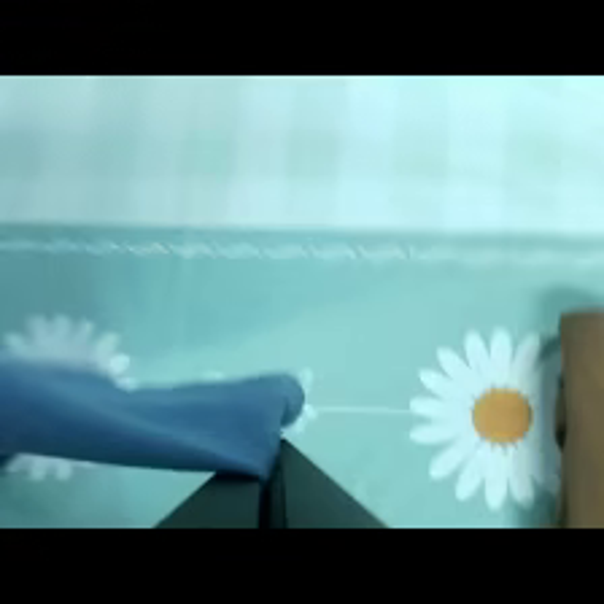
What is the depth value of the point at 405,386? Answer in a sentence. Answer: It's roughly 436 millimetres from the lens.
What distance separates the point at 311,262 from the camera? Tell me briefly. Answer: Somewhere near 461 millimetres.
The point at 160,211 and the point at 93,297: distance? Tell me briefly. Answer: Somewhere around 85 millimetres.
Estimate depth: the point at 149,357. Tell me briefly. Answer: 463 millimetres from the camera.
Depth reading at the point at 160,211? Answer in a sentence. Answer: It's roughly 483 millimetres from the lens.
